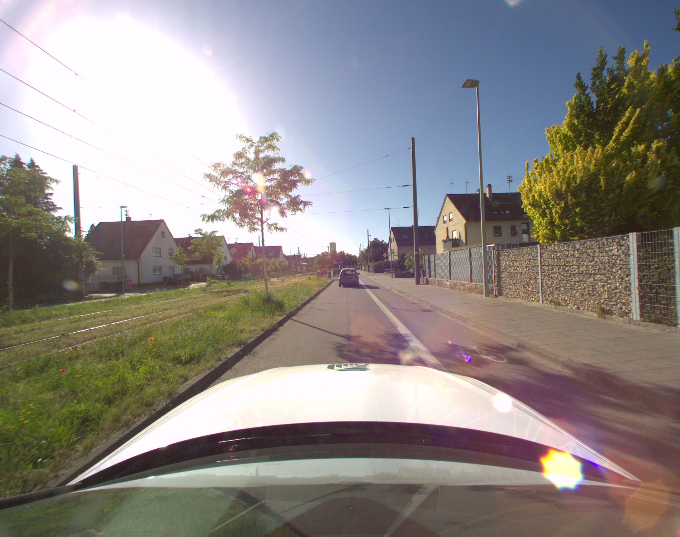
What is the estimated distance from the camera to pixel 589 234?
7573 millimetres

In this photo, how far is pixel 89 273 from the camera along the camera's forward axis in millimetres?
22476

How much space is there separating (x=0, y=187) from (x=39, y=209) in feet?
3.77

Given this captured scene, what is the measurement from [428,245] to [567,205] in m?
51.3

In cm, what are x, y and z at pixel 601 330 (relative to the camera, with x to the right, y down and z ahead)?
(493, 121, 489)

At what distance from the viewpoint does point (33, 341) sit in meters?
5.67

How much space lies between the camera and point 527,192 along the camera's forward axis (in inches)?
337

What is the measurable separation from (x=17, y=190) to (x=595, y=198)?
18.8 m

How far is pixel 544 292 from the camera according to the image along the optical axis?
7692 mm

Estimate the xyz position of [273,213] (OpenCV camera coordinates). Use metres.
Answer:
(-2.84, -2.10, 10.18)

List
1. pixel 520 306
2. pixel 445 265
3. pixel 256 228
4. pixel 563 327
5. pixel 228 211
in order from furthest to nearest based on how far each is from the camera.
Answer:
pixel 445 265 → pixel 256 228 → pixel 228 211 → pixel 520 306 → pixel 563 327

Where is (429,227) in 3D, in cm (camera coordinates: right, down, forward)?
(2040, -924, 6114)

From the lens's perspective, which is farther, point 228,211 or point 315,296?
point 315,296

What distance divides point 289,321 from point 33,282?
81.0 feet

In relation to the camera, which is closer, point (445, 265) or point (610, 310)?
point (610, 310)

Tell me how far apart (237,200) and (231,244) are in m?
72.9

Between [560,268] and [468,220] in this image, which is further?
[468,220]

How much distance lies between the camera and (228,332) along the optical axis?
5436 mm

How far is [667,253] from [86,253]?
29.8 m

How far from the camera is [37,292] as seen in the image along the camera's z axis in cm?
1911

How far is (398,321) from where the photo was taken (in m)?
7.23

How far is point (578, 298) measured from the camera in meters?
6.54

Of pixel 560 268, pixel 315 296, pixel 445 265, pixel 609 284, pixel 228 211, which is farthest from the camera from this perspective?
pixel 445 265
